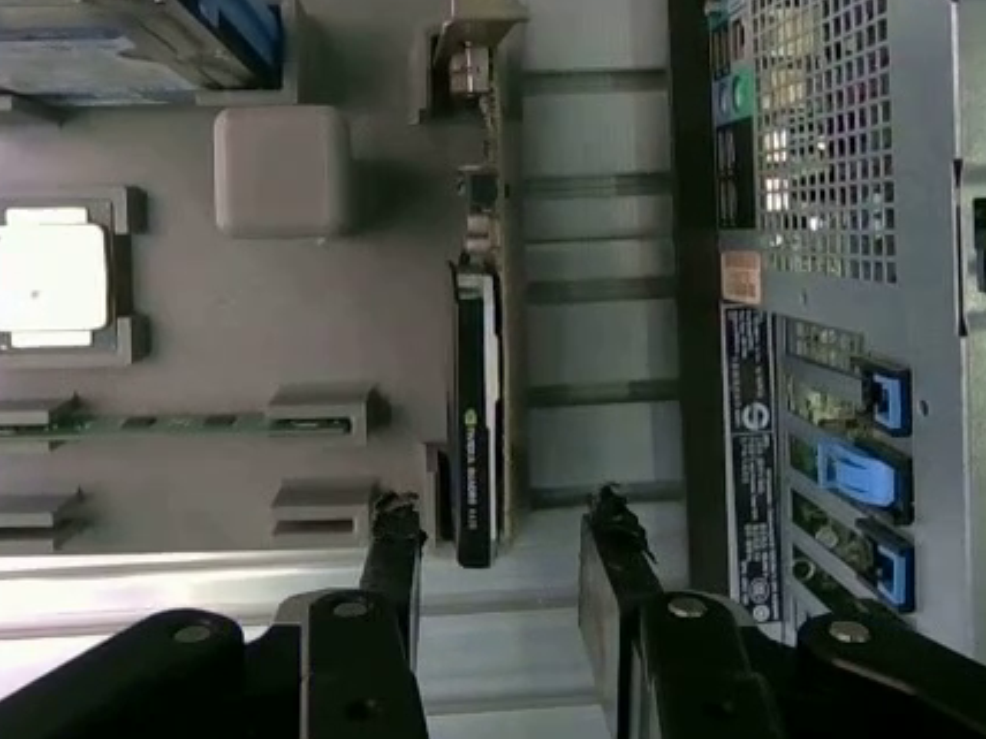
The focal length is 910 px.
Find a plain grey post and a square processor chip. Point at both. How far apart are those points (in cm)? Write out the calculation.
Plain grey post: pixel (282, 169), depth ≈ 19.8 cm
Square processor chip: pixel (51, 275), depth ≈ 32.0 cm
Gap in the image plane ≈ 10.9 cm
Depth gap = 32.0 - 19.8 = 12.2 cm
Distance = √(gap in the image plane² + depth gap²) = √(10.9² + 12.2²) = 16.4 cm
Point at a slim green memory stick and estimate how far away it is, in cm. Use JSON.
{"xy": [167, 424], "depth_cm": 32.4}
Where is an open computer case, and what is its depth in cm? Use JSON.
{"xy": [855, 162], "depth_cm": 22.3}
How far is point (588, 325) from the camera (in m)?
0.349
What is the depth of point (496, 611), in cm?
35.1
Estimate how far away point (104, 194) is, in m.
0.325
